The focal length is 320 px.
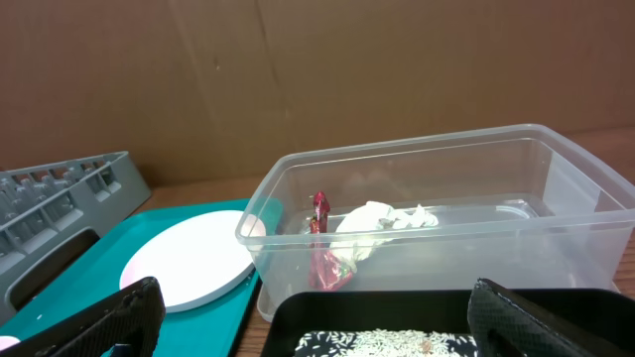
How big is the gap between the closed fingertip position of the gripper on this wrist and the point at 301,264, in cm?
19.5

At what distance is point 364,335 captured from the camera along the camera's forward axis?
28.1 cm

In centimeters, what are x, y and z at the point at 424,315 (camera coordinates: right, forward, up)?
(9.2, 26.8, -11.6)

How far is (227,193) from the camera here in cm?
62.0

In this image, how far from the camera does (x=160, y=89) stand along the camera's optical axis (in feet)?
2.018

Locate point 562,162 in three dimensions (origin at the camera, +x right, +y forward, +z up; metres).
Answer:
(0.243, 0.313, 0.015)

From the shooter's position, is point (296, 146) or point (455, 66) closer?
point (455, 66)

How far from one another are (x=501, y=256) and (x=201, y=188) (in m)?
0.567

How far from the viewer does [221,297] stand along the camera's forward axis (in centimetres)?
36.1

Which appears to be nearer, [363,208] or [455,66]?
[363,208]

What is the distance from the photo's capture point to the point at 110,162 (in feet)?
2.175

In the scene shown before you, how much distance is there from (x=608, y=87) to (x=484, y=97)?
18.6 cm

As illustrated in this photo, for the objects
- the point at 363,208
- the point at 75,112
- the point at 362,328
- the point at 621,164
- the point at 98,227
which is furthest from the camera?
the point at 75,112

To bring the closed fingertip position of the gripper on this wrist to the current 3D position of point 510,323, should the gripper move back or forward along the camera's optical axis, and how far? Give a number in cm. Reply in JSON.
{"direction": "back", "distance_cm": 2.0}

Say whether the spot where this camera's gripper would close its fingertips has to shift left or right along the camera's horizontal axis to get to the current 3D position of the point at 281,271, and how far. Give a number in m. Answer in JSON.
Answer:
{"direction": "left", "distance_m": 0.030}

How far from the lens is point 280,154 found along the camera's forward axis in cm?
64.7

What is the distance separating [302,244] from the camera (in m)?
0.270

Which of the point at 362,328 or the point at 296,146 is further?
the point at 296,146

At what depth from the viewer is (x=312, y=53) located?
0.548m

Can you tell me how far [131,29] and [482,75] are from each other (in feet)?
2.015

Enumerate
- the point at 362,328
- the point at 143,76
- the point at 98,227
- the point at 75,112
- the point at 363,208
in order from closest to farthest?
1. the point at 362,328
2. the point at 363,208
3. the point at 98,227
4. the point at 143,76
5. the point at 75,112

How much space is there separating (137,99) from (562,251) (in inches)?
27.43

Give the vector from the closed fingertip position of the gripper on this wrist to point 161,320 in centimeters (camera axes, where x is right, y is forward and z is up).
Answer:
(-4.6, 0.1, -0.8)

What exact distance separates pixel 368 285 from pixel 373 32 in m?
0.409

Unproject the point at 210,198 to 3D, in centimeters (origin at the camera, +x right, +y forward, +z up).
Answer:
(-19.9, 61.7, -4.2)

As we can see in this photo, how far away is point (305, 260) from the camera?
28.2cm

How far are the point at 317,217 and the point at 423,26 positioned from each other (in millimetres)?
359
